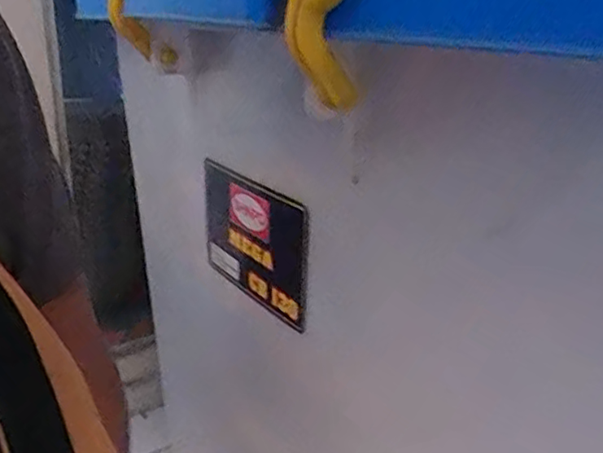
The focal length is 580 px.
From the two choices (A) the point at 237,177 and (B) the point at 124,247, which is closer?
(A) the point at 237,177

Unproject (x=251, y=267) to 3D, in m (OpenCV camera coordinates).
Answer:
(-0.027, 0.022, 0.313)

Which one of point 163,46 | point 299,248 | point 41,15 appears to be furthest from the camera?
point 41,15

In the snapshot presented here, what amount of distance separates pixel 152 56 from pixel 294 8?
5.78 inches

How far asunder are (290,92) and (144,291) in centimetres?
30.5

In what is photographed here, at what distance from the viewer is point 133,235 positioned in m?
0.491

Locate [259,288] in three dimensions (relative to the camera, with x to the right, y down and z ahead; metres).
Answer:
(-0.022, 0.033, 0.311)

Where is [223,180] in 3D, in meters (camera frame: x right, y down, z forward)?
(-0.043, -0.025, 0.320)

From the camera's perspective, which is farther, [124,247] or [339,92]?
[124,247]

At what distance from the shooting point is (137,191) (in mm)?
467

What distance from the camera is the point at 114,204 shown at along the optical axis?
1.621 feet

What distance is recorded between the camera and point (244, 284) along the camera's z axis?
32.4 cm

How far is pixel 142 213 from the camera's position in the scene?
1.534 ft

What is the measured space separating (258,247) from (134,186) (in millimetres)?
205

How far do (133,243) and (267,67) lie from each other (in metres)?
0.276

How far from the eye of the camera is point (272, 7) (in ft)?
0.633

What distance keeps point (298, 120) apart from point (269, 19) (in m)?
0.067

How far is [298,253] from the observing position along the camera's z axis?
10.81 inches

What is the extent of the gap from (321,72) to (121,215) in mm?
342

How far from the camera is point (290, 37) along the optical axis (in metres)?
0.190

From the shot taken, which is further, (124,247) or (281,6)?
(124,247)

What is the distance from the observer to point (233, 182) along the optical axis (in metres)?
0.312

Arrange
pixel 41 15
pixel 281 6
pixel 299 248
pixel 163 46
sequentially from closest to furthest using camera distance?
pixel 281 6 → pixel 299 248 → pixel 163 46 → pixel 41 15
